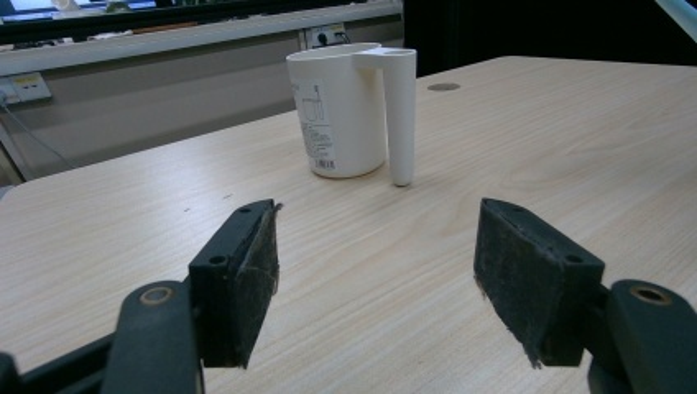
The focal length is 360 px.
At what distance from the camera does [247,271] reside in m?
0.076

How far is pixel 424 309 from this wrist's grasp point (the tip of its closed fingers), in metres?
0.078

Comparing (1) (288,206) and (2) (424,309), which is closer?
(2) (424,309)

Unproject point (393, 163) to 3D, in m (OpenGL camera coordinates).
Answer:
(0.034, 0.025, -0.268)

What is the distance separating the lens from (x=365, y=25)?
1.729 meters

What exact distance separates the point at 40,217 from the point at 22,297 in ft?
0.410

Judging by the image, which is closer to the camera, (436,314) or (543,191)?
(436,314)

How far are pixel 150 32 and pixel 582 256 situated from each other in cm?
164.6

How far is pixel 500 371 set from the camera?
0.455ft

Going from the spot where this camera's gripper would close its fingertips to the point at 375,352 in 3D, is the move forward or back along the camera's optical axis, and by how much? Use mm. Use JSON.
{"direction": "forward", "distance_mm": 39}

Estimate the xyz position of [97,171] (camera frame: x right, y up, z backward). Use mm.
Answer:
(-274, 28, -387)

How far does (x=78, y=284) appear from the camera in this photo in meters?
0.214

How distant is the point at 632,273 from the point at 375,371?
0.450 feet

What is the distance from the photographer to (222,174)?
0.340 m

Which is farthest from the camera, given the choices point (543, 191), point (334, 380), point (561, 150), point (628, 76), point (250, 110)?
point (250, 110)

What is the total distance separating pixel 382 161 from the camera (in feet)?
1.011

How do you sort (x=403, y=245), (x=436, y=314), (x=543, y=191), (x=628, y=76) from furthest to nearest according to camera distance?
1. (x=628, y=76)
2. (x=543, y=191)
3. (x=403, y=245)
4. (x=436, y=314)

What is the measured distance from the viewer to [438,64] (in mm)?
1513

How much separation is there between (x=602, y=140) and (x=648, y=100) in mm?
135

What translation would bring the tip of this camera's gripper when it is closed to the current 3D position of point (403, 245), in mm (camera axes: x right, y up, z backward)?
(23, -21, -101)

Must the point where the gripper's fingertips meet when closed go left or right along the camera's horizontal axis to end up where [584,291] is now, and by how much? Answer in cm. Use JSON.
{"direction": "right", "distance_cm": 3.5}

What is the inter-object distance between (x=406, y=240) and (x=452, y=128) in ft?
0.660

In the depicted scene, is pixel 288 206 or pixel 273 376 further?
pixel 288 206

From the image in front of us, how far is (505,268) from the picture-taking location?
0.086m

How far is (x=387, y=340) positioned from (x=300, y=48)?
169.2 centimetres

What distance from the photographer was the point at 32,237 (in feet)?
0.894

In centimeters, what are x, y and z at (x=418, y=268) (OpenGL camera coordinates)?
(3.8, -3.9, -19.5)
